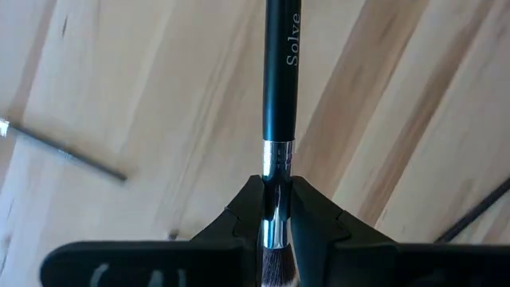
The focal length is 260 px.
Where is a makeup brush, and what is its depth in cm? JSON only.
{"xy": [273, 269], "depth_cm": 9.4}
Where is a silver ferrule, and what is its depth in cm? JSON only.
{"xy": [276, 150], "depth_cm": 9.1}
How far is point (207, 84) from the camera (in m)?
0.205
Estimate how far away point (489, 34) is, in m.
0.193
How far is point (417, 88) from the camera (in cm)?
20.0
